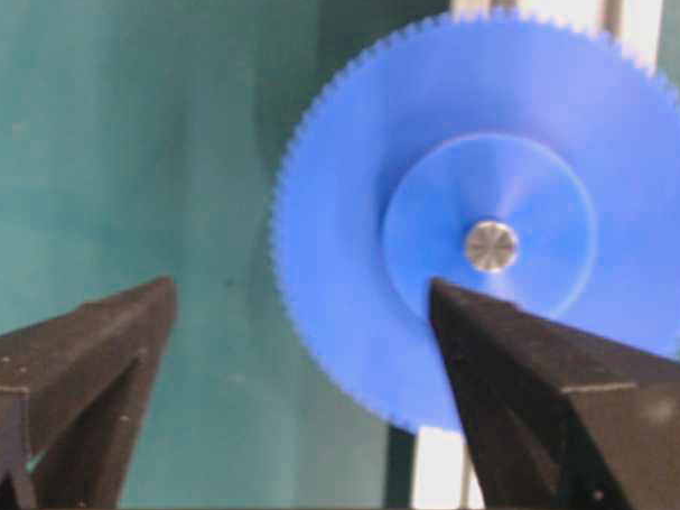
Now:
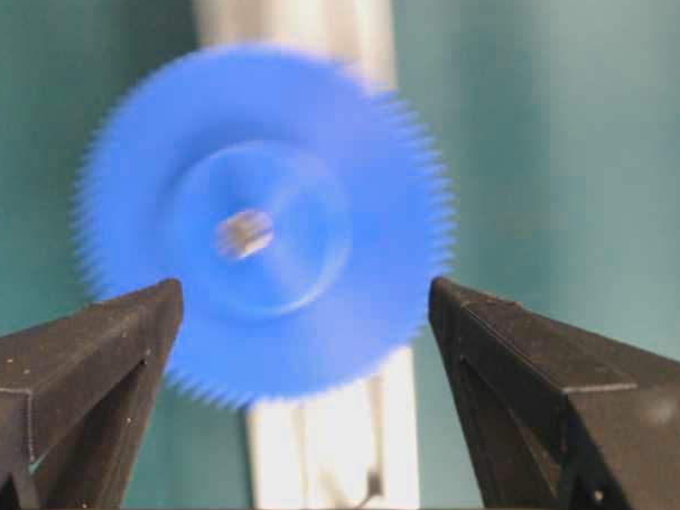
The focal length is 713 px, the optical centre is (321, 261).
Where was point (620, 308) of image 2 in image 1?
out of view
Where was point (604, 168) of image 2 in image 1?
out of view
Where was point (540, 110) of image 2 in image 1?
out of view
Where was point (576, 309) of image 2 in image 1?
out of view
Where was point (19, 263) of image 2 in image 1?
[138, 237]
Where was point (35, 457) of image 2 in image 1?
on the gripper
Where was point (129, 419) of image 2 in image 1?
on the gripper
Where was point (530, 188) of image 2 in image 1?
out of view
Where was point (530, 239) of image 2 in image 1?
out of view
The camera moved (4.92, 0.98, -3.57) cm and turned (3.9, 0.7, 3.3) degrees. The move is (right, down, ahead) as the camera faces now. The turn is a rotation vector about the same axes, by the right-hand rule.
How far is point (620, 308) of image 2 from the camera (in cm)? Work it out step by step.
In image 1: out of view, so can't triangulate
Estimated depth ≈ 24.7 cm
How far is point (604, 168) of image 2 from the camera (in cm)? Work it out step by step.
In image 1: out of view, so can't triangulate
Estimated depth ≈ 24.4 cm
